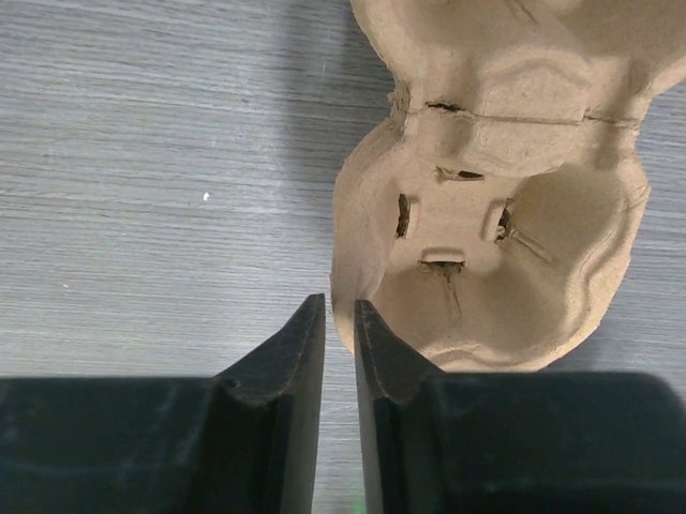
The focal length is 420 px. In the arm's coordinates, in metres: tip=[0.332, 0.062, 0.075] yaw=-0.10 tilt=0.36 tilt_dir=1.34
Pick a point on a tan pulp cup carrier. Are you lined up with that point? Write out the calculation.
Tan pulp cup carrier: at (489, 206)
Going straight down, the gripper lands at: (336, 307)
Gap right in the picture: about 0.063 m
Gap up in the picture: about 0.023 m
Picture right, in the arm's axes = (cos(yaw), sin(yaw)) = (cos(-0.10), sin(-0.10)) = (0.995, -0.100)
Picture up, in the arm's axes = (-sin(yaw), cos(yaw)) = (0.100, 0.995)
Move = gap right * picture right + gap up * picture up = 0.063 * (0.995, -0.100) + 0.023 * (0.100, 0.995) = (0.065, 0.017) m
Goal = tip + move = (0.332, 0.062) + (0.065, 0.017) = (0.397, 0.079) m
Distance to move = sqrt(0.065^2 + 0.017^2) = 0.067 m
Lined up (within 0.02 m)? 0.067 >= 0.02, so no
